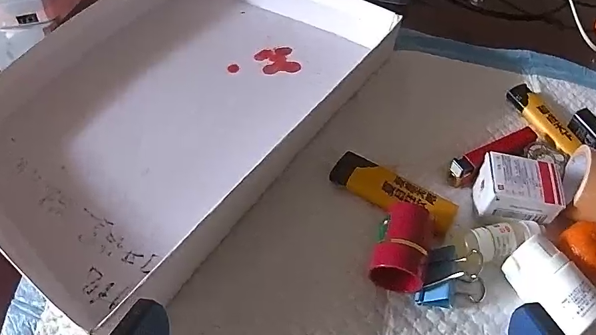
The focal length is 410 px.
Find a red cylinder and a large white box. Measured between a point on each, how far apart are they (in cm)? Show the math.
Red cylinder: at (396, 264), depth ≈ 19.7 cm
Large white box: at (111, 155), depth ≈ 25.3 cm
Gap across the image ≈ 19.5 cm
Depth gap = 25.3 - 19.7 = 5.6 cm
Total distance = sqrt(gap across the image^2 + depth gap^2) = sqrt(19.5^2 + 5.6^2) = 20.3 cm
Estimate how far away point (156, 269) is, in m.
0.171
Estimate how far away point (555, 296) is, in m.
0.187
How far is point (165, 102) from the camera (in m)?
0.283
